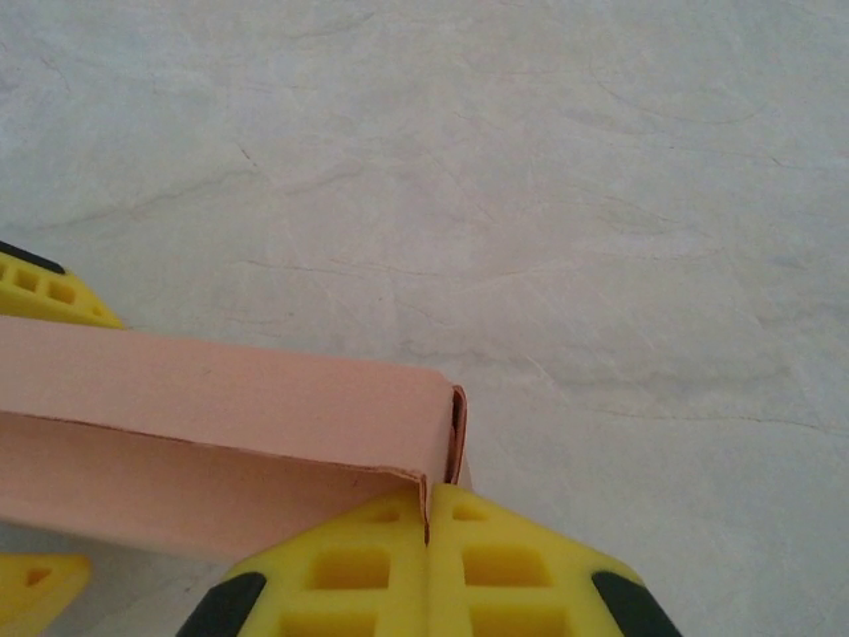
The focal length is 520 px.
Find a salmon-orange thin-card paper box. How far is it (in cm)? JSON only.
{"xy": [108, 397], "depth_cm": 9.7}
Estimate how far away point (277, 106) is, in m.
0.31
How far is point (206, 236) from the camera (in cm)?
26.6
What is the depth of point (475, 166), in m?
0.27
